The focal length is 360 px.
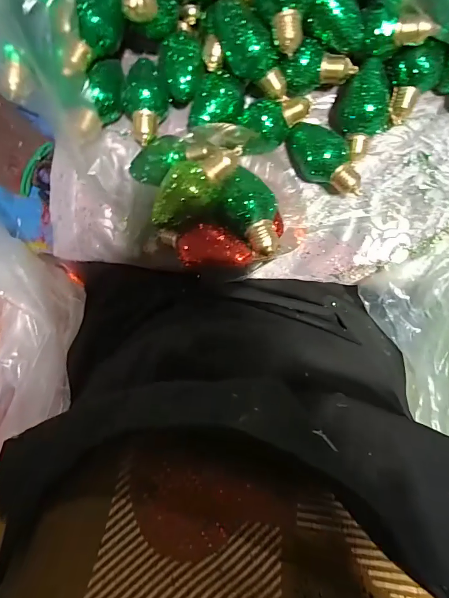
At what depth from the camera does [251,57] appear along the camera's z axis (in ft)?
1.087

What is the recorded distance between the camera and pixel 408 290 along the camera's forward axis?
0.387 meters

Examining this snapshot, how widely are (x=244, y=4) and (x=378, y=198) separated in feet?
0.802

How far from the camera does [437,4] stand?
0.312 metres

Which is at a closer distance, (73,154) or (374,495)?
(374,495)

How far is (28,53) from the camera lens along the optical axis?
14.33 inches

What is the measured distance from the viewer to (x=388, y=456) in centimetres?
16.4

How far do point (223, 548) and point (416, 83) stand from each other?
430mm

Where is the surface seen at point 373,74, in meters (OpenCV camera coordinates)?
(0.153, -0.231, 0.348)

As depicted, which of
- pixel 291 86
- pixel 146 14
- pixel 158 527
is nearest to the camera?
pixel 158 527

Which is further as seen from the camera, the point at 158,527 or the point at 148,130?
the point at 148,130

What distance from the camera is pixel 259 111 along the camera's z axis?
0.355 metres

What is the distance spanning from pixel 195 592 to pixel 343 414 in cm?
9.7

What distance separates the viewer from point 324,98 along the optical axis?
1.291 feet

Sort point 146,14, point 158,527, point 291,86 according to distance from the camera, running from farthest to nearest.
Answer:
point 291,86, point 146,14, point 158,527

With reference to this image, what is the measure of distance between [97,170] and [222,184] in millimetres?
128

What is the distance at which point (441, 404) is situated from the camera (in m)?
0.370

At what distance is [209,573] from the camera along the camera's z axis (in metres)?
0.138

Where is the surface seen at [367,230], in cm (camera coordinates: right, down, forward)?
(16.6, -8.0, 40.2)

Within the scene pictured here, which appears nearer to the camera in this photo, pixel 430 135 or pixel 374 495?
pixel 374 495

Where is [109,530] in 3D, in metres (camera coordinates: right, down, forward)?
(-0.045, 0.090, 0.146)

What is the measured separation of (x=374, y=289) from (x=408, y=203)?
108mm

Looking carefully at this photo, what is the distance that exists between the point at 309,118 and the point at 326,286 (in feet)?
0.646
